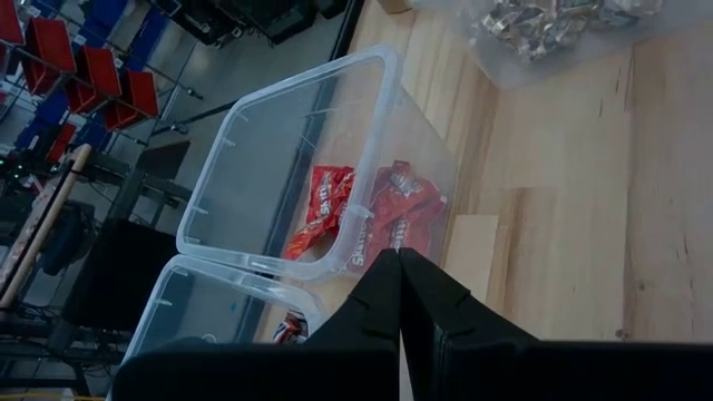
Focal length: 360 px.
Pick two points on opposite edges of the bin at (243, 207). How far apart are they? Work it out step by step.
Actual size: about 26.8 cm
Edge pixels: (196, 186), (446, 147)
Size in the image = sqrt((446 - 196)^2 + (186 - 147)^2) = 253 px
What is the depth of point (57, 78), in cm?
308.5
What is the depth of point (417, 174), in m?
0.313
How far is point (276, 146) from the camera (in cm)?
47.9
